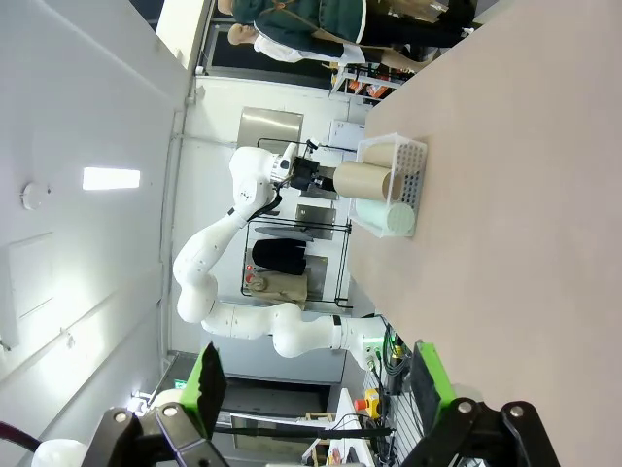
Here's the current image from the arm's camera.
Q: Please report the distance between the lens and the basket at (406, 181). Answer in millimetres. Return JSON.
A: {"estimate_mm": 688}
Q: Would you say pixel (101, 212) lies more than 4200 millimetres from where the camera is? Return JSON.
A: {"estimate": false}
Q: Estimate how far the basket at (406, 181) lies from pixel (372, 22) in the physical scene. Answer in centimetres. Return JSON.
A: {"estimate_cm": 163.4}
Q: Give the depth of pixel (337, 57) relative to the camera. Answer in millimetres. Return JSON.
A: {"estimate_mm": 2250}
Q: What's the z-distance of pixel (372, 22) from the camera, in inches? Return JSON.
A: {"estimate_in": 70.2}
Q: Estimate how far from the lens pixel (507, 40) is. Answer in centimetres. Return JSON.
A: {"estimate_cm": 38.5}
